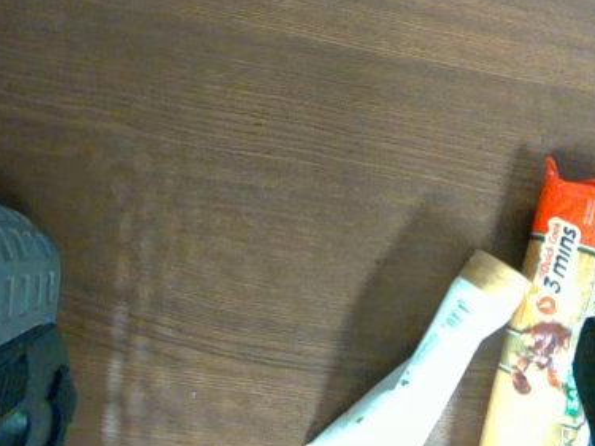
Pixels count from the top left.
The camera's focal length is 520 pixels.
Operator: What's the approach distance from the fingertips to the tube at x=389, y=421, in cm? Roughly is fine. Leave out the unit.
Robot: 19
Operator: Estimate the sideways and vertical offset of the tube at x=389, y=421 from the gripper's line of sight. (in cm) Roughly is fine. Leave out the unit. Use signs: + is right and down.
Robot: +5, +26
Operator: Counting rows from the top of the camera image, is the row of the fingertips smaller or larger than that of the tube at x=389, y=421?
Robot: smaller
